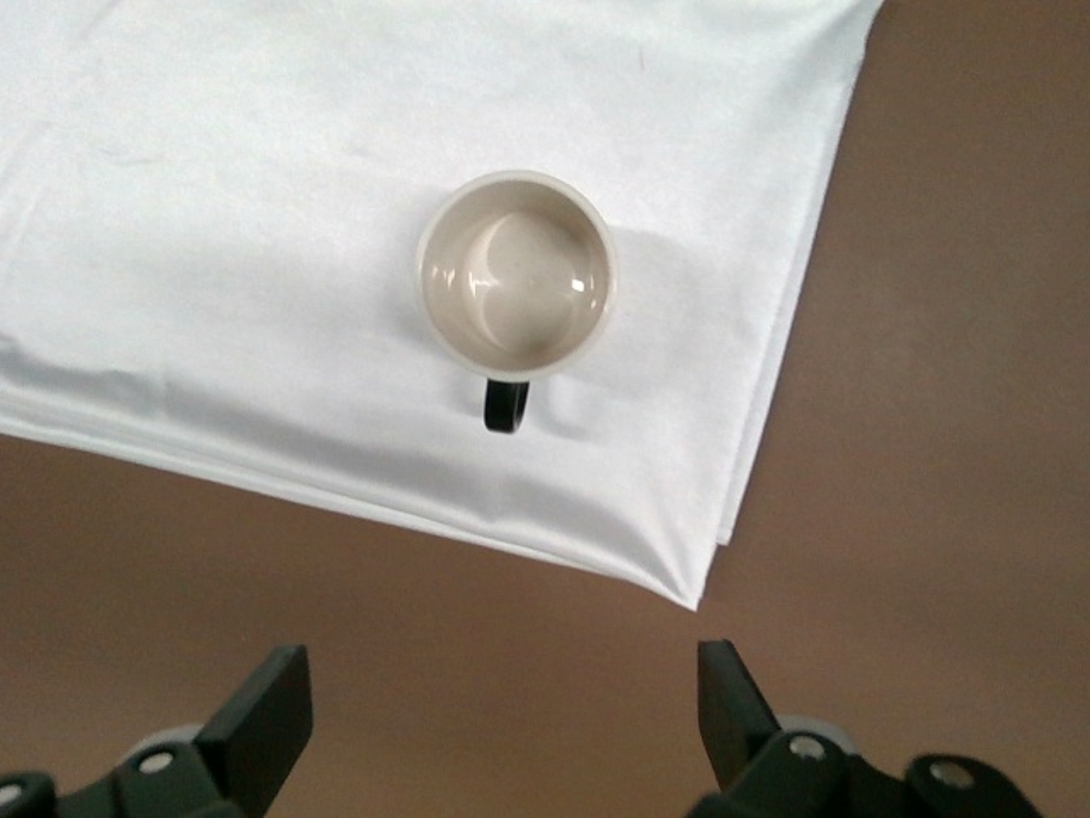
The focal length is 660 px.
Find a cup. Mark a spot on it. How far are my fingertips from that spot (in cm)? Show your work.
Where the fingertips would meet: pixel (505, 651), depth ≈ 16.4 cm
Cup: pixel (516, 256), depth ≈ 38.3 cm
Forward = object depth − fingertip depth = 38.3 − 16.4 = 21.9 cm
Right of the fingertips ≈ -0.8 cm
Down from the fingertips ≈ -15.0 cm
Distance = √(forward² + right² + down²) = √(21.9² + (-0.8)² + (-15.0)²) = 26.6 cm
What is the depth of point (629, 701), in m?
0.417
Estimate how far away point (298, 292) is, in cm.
39.4
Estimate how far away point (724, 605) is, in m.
0.404
